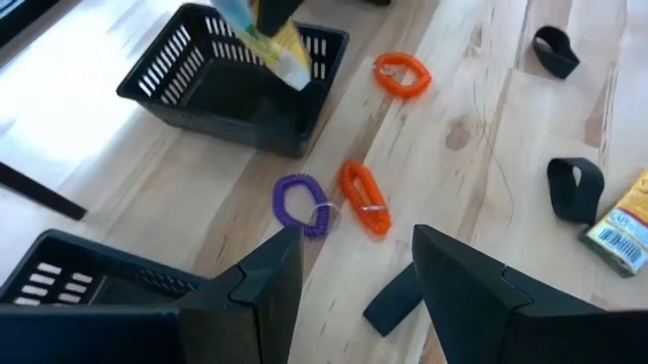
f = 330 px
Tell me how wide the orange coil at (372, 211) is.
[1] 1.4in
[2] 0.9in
2
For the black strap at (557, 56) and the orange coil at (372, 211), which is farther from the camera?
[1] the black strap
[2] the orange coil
1
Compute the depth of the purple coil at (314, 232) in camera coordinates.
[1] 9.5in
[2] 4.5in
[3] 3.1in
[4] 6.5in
1
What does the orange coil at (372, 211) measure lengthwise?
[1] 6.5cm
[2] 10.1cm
1
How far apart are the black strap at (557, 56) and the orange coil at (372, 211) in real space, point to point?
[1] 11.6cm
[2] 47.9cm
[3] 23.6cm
3
